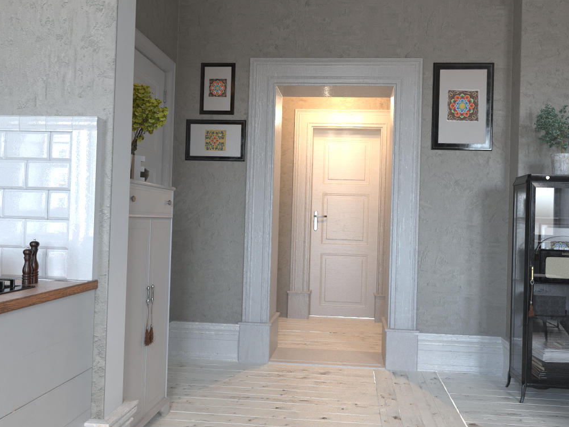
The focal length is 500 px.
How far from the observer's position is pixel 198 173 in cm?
410

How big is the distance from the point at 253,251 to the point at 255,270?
0.15 metres

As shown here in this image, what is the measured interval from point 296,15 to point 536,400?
328 cm

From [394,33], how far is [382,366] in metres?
2.59

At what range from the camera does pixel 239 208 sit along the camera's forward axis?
13.3 feet

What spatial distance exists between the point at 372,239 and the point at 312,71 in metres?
2.50

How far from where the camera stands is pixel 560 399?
3.21 m

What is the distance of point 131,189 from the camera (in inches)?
94.2

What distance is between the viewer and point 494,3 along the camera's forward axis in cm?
381

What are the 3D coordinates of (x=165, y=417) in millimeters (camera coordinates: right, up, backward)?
(-667, -1140, -2862)

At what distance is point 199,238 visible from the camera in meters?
4.09

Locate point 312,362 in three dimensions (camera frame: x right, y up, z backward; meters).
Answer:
(0.22, -1.17, -3.96)

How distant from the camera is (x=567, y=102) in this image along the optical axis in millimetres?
3541

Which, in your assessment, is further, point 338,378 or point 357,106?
point 357,106

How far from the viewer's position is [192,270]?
4093 mm

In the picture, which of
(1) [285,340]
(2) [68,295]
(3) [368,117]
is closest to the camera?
(2) [68,295]

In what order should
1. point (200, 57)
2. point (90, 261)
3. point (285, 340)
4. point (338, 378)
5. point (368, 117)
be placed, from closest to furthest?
point (90, 261)
point (338, 378)
point (200, 57)
point (285, 340)
point (368, 117)

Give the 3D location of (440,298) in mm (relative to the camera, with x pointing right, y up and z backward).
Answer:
(1199, -653, -3830)

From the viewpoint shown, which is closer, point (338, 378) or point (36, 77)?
point (36, 77)

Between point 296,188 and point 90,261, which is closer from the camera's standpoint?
point 90,261

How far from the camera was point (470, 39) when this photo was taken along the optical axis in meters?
3.83

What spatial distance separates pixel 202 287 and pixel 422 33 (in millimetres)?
2650

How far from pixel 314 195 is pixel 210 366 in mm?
2666
